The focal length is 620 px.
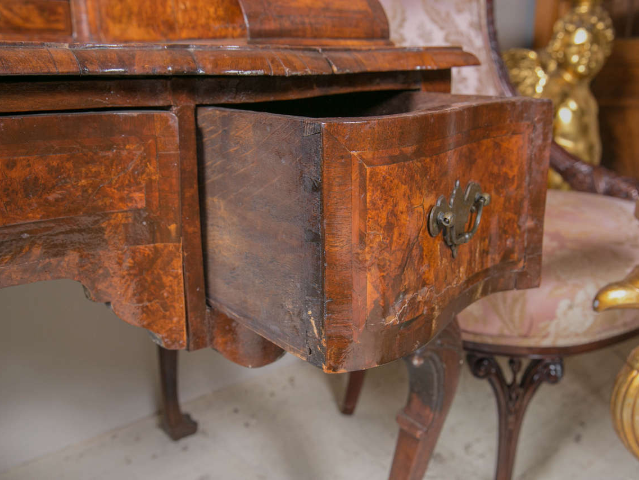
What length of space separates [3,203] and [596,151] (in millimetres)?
1524

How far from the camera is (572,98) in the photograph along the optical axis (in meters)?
1.55

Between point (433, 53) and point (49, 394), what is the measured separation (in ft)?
2.97

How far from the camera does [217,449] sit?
1172 mm

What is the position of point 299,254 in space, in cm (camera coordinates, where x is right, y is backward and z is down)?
(-1, -43, 1)

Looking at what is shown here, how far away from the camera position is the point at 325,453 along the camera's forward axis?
1166 millimetres

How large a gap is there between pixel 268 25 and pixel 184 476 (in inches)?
32.2

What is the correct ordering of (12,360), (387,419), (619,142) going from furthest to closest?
(619,142)
(387,419)
(12,360)

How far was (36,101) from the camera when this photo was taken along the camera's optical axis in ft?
1.40

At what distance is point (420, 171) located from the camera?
0.44m

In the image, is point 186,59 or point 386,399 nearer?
point 186,59

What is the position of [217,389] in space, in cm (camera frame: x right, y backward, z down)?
(-23, -138, 33)

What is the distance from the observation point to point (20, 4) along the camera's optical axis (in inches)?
25.2

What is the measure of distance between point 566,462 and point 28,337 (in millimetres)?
992

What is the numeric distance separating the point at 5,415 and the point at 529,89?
53.2 inches

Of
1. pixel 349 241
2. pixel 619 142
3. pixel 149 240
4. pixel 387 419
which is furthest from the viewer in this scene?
pixel 619 142

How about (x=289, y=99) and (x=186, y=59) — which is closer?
(x=186, y=59)

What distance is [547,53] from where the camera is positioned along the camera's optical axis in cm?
158

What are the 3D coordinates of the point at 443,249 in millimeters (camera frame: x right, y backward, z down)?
(97, -487, 7)

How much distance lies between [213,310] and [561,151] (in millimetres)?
908

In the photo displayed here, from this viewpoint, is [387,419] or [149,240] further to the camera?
[387,419]

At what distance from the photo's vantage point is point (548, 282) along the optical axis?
0.84m

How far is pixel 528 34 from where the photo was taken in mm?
1850
